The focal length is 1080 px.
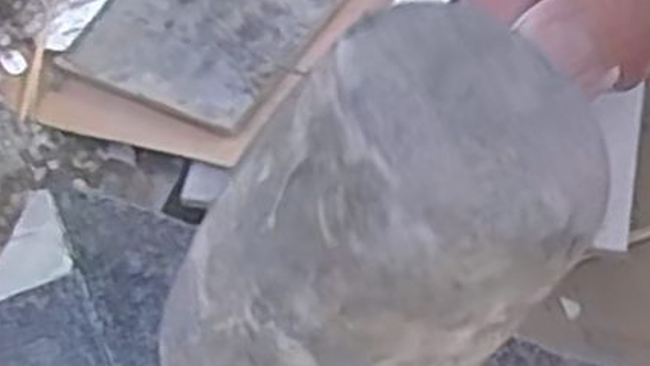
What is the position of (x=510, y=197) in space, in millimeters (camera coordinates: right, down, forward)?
(30, 2, 174)

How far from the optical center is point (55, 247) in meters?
0.35

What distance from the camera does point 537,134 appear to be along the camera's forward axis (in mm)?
187

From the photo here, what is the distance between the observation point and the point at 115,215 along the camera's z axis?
1.177 ft

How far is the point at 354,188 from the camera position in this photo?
0.564 ft

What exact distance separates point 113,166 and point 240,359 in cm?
148.6

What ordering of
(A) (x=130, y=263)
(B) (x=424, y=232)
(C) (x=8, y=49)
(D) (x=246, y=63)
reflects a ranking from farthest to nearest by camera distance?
(C) (x=8, y=49)
(D) (x=246, y=63)
(A) (x=130, y=263)
(B) (x=424, y=232)

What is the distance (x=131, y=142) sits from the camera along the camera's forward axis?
1665mm

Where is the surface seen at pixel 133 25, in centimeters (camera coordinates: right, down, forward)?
(-31.2, -25.7, 177.7)

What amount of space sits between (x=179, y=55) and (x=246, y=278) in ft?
4.98

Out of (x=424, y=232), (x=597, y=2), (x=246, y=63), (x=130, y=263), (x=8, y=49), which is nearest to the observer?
(x=424, y=232)

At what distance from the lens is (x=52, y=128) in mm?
1727

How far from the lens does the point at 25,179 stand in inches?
65.46

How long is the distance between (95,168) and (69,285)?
53.07 inches

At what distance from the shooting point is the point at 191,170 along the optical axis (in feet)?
5.19

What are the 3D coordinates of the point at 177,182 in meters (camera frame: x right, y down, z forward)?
(-0.218, -0.001, 1.605)

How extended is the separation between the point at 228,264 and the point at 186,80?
4.791ft

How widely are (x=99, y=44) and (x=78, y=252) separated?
1.47 meters

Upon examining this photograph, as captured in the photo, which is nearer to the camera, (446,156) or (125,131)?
(446,156)

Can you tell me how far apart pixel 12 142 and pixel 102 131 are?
0.14 meters

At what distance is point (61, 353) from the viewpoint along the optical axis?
0.33m

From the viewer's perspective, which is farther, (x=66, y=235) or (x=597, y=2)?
(x=66, y=235)

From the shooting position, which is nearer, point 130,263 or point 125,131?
point 130,263
